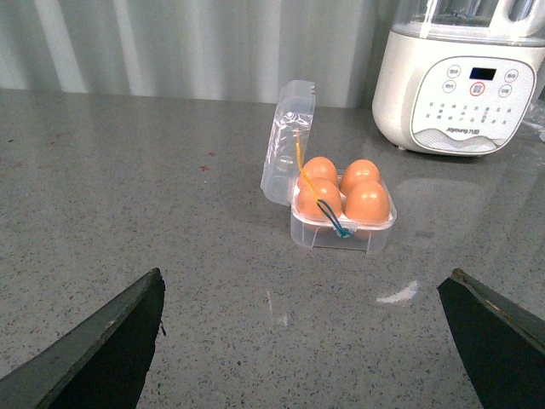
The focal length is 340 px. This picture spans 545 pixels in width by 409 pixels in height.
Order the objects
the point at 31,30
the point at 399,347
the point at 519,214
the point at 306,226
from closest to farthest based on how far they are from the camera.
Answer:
the point at 399,347 < the point at 306,226 < the point at 519,214 < the point at 31,30

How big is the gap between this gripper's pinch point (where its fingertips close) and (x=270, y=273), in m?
0.20

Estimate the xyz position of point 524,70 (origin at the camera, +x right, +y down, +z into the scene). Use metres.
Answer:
(0.323, -0.178, 0.429)

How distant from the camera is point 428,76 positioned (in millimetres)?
449

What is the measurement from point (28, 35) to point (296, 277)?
78.1 centimetres

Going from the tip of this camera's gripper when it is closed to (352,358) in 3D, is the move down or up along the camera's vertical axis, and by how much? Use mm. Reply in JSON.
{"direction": "down", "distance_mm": 79}

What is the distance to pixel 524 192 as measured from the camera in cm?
45.0

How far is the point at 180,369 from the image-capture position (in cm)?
21.8

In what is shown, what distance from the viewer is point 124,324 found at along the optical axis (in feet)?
0.25

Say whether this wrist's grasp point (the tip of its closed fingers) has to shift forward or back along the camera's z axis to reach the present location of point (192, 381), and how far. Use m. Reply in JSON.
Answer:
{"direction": "forward", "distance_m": 0.110}

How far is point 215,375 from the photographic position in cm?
21.5

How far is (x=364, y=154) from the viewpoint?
1.744 ft

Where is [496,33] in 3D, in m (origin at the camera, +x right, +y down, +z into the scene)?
(0.296, -0.232, 0.445)

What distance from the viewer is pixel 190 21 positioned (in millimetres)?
671

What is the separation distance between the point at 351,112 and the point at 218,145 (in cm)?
34.2

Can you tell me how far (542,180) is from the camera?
19.00 inches

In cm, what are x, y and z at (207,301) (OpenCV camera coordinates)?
(-5.0, 7.1, 26.6)

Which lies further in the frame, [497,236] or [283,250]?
[497,236]

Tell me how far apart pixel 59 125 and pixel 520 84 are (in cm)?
70.7

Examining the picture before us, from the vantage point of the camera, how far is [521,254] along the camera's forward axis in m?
0.34

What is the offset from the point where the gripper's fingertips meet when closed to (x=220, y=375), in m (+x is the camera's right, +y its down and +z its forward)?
(-0.041, 0.084, 0.114)

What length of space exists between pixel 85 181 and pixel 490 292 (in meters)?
0.44

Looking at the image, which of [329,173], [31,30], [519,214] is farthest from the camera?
[31,30]

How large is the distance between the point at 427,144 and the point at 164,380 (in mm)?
457

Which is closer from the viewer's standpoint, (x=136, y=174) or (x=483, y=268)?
(x=483, y=268)

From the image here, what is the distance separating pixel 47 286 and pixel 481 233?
1.374ft
